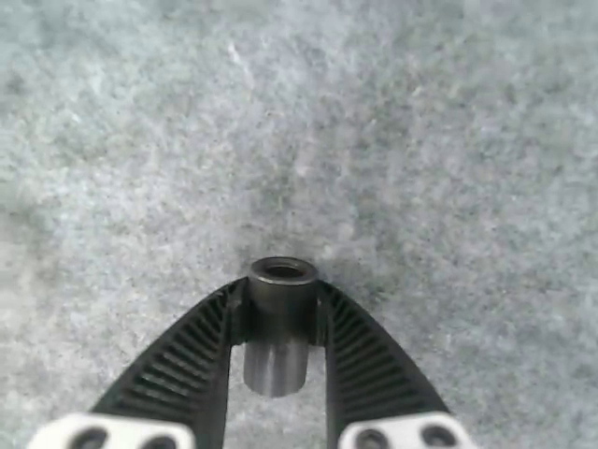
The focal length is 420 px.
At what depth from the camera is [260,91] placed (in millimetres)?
115

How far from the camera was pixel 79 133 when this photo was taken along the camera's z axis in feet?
0.390

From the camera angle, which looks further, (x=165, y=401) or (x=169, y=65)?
(x=169, y=65)

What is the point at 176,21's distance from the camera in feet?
0.369

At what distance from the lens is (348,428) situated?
2.97 inches

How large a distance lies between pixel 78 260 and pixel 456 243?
0.111m

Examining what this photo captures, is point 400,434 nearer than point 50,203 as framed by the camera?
Yes

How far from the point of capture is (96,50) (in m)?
0.114

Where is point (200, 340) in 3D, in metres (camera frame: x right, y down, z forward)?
(-0.025, 0.026, 0.096)

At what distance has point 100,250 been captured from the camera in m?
0.125

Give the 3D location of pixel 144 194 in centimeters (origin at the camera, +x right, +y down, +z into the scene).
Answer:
(-4.7, -0.9, 12.1)

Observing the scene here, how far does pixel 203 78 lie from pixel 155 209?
3.9 centimetres

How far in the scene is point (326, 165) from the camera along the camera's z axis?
118mm

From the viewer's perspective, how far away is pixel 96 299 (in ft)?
0.420

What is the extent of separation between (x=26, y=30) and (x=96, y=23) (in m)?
0.020

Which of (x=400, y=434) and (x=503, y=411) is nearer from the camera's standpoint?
(x=400, y=434)

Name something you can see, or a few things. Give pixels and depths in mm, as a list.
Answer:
- dark metal sleeve (278, 324): 107 mm

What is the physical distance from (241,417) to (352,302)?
0.056 metres
